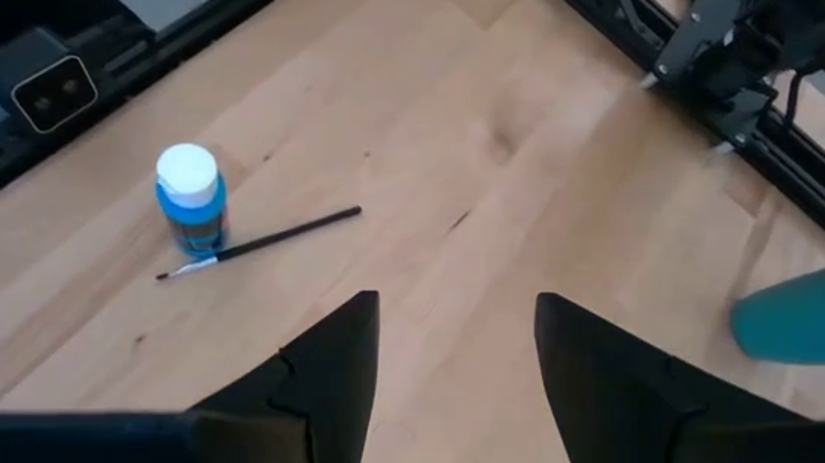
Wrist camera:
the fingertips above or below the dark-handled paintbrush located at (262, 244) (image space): below
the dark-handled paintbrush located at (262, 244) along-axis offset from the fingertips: 21 centimetres
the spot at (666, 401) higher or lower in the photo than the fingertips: lower
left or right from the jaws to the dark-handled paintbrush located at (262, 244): left
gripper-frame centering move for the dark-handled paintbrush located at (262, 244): 12 centimetres to the left and 7 centimetres down
